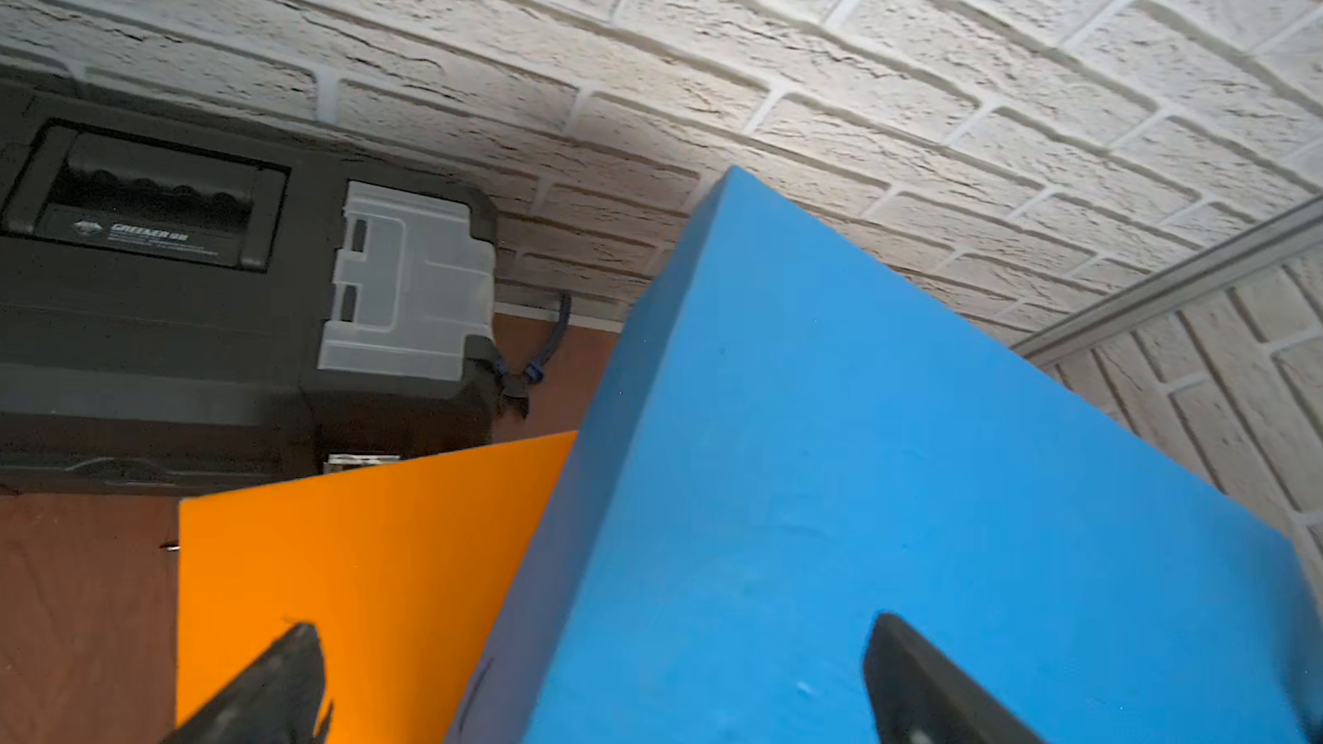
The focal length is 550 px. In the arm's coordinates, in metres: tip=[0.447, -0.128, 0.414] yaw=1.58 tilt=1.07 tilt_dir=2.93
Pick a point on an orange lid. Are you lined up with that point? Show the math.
Orange lid: pixel (354, 566)
Going straight down, the gripper lands at: (453, 667)
Gap right in the picture ≈ -0.044 m
Gap up in the picture ≈ 0.033 m
Picture right, in the arm's axes = (cos(yaw), sin(yaw)) = (cos(1.58), sin(1.58)) = (-0.009, 1.000)
Picture up, in the arm's axes = (-sin(yaw), cos(yaw)) = (-1.000, -0.009)
Move = gap right × picture right + gap up × picture up = -0.044 × (-0.009, 1.000) + 0.033 × (-1.000, -0.009) = (-0.033, -0.044) m
Target = tip + move = (0.447, -0.128) + (-0.033, -0.044) = (0.414, -0.172) m
Length of the move = √((-0.033)² + (-0.044)²) = 0.055 m
Lined up (within 0.02 m)? 0.055 ≥ 0.02, so no
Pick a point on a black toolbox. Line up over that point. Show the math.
Black toolbox: pixel (124, 327)
Going straight down, the gripper lands at: (453, 667)
Gap right in the picture ≈ -0.182 m
Gap up in the picture ≈ 0.147 m
Picture right, in the arm's axes = (cos(yaw), sin(yaw)) = (cos(1.58), sin(1.58)) = (-0.009, 1.000)
Picture up, in the arm's axes = (-sin(yaw), cos(yaw)) = (-1.000, -0.009)
Move = gap right × picture right + gap up × picture up = -0.182 × (-0.009, 1.000) + 0.147 × (-1.000, -0.009) = (-0.145, -0.183) m
Target = tip + move = (0.447, -0.128) + (-0.145, -0.183) = (0.302, -0.311) m
Length of the move = √((-0.145)² + (-0.183)²) = 0.233 m
Lined up before the move (within 0.02 m)? 0.233 ≥ 0.02, so no
